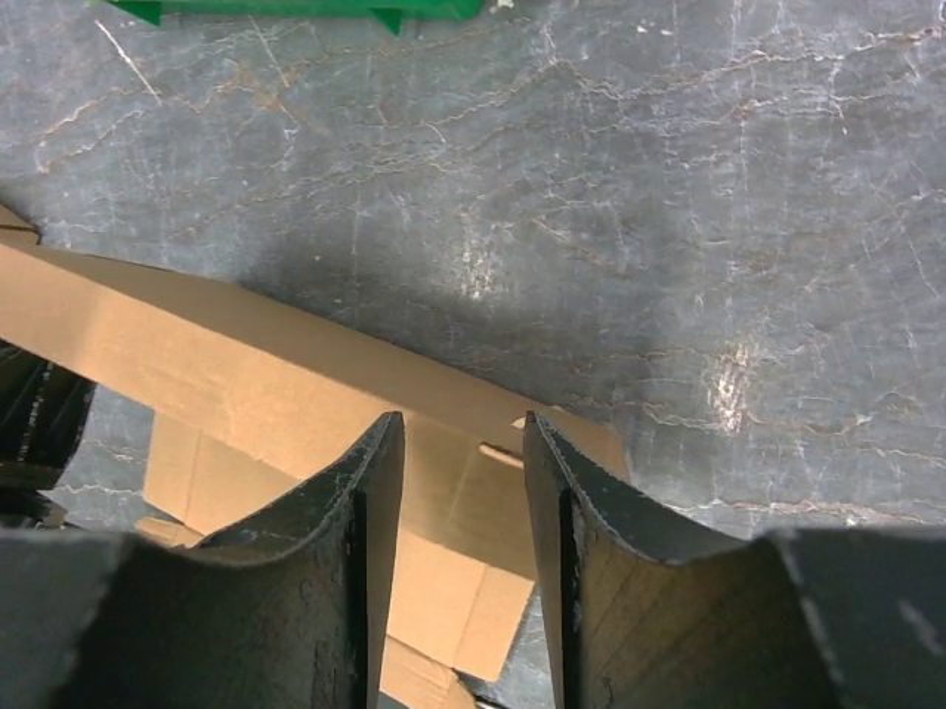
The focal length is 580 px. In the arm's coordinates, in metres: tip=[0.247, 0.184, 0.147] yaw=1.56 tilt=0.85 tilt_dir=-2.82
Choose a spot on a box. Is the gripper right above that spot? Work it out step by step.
Box: pixel (260, 390)
Spot straight below the gripper: (471, 420)
Offset right in the image ≈ -0.062 m
Offset up in the image ≈ 0.006 m
Image right, in the arm's axes = (cos(yaw), sin(yaw)) = (cos(1.56), sin(1.56)) = (0.011, 1.000)
Image up, in the arm's axes = (-sin(yaw), cos(yaw)) = (-1.000, 0.011)
Move = offset right × image right + offset up × image up = -0.062 × (0.011, 1.000) + 0.006 × (-1.000, 0.011) = (-0.007, -0.062) m
Goal = tip + move = (0.247, 0.184) + (-0.007, -0.062) = (0.240, 0.122) m
Length of the move = √((-0.007)² + (-0.062)²) = 0.062 m
Lined up (within 0.02 m)? 0.062 ≥ 0.02, so no
